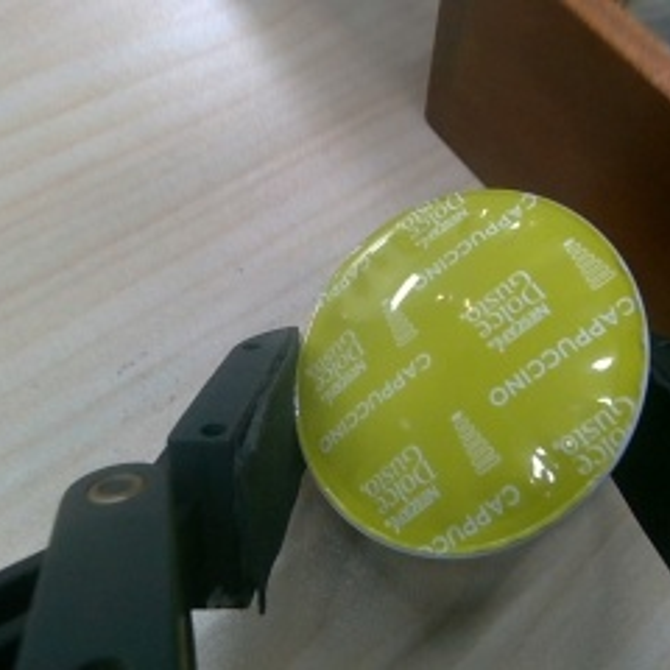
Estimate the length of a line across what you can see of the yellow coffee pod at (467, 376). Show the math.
Physical size ≈ 4.8 cm
Edges: (337, 507), (605, 238)
Apparent size = √((605 - 337)² + (507 - 238)²) = 380 px
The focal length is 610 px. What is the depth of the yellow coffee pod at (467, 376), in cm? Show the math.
Depth = focal length × physical size / apparent size = 610 × 4.8 / 380 = 7.7 cm
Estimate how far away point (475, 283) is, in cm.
7.6
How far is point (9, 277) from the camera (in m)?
0.122
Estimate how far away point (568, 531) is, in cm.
11.2
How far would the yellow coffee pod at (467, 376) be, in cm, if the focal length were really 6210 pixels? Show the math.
Depth = focal length × physical size / apparent size = 6210 × 4.8 / 380 = 78.4 cm
